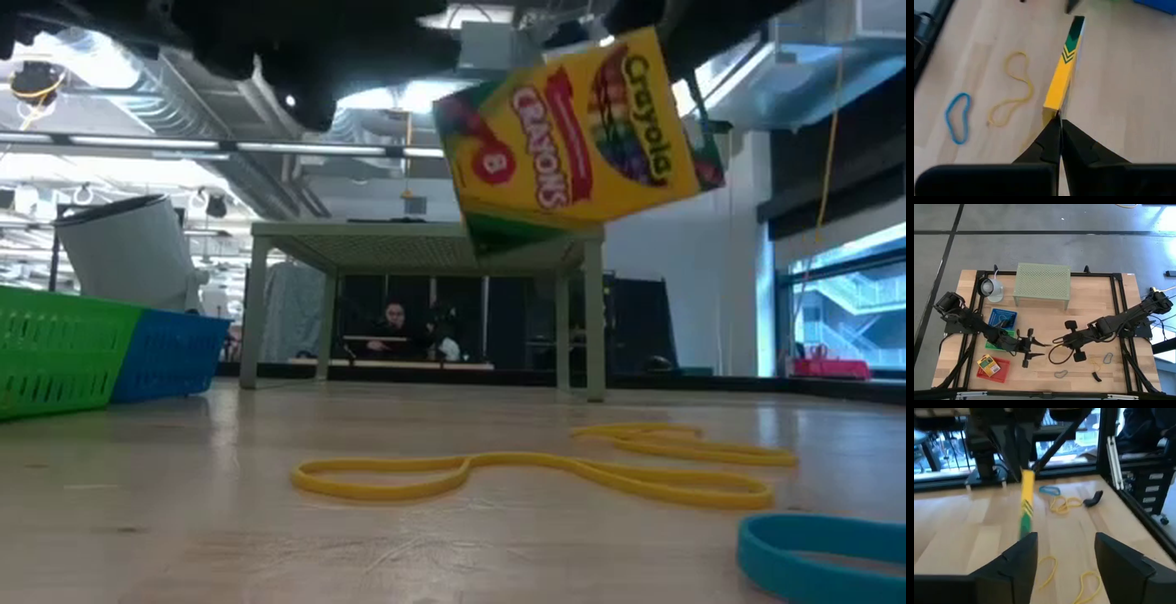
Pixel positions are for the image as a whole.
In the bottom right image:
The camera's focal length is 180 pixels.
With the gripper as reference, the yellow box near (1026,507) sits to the left.
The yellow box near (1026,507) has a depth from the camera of 15.7 cm.
